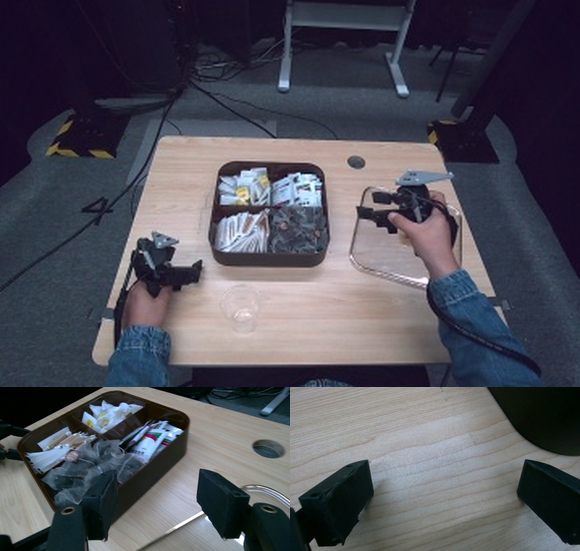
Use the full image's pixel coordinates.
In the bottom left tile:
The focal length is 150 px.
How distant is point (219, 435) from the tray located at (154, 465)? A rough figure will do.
The distance separating the tray located at (154, 465) and point (219, 435) is roughly 179 millimeters.

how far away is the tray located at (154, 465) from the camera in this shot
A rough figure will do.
The distance between the lens and the tray located at (154, 465) is 221 millimeters.

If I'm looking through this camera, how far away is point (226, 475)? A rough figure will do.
The depth at point (226, 475) is 248 millimeters.

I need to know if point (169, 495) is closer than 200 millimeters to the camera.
No

